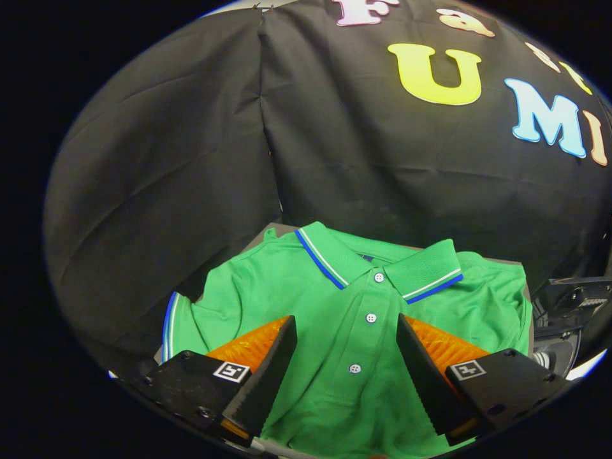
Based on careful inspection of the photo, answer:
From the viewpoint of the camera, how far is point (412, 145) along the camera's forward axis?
22.84 inches

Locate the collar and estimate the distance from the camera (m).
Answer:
[375,258], 0.228 m

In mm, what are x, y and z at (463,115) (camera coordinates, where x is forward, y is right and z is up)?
(430, 476, 448)

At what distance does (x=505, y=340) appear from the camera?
9.2 cm

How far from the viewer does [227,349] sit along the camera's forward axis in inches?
3.66

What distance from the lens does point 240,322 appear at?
0.601ft

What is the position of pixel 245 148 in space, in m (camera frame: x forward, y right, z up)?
(0.639, -0.218, 0.308)

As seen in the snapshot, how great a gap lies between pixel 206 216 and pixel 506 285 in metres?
0.720

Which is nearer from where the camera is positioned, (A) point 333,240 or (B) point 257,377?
(B) point 257,377

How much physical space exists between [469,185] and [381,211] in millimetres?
365

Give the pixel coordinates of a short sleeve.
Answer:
[182, 325]

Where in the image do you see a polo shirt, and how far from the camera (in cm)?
(357, 331), 15.1 cm

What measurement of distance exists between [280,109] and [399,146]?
0.439 m

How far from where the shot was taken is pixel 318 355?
142 mm

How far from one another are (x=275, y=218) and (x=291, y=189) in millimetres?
147

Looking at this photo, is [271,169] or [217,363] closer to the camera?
[217,363]

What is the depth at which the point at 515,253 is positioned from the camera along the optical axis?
0.529m

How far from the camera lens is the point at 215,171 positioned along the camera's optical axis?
23.33 inches

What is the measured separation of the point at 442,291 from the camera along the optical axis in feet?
0.544

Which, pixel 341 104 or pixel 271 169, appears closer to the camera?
pixel 341 104
